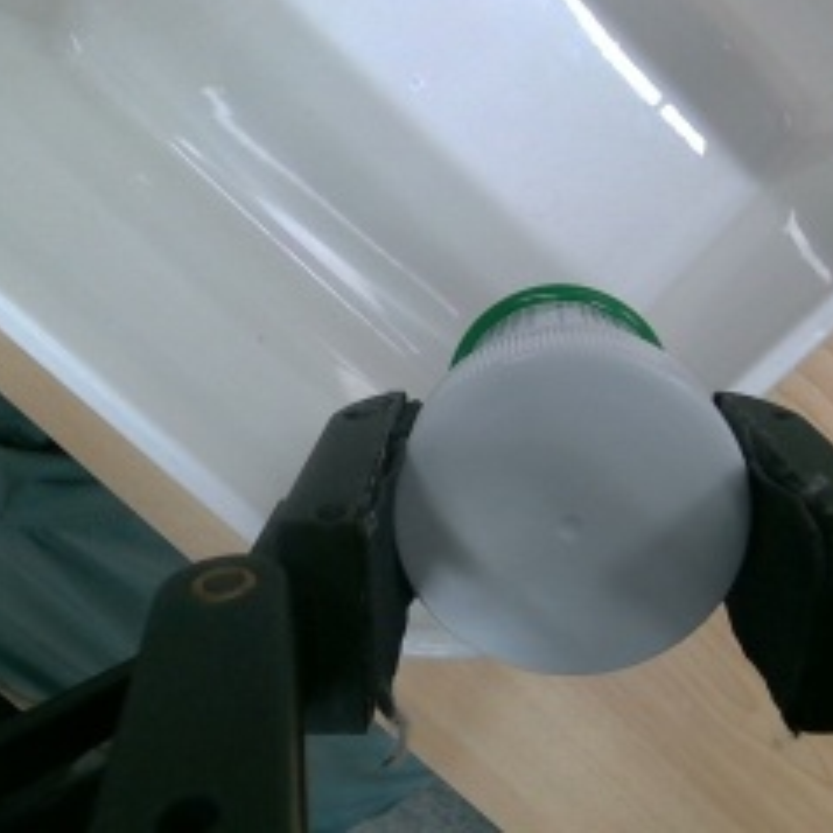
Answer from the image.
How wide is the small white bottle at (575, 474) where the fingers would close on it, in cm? About 4.0 cm across.
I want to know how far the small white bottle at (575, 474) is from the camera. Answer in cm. Somewhere near 8.3 cm.
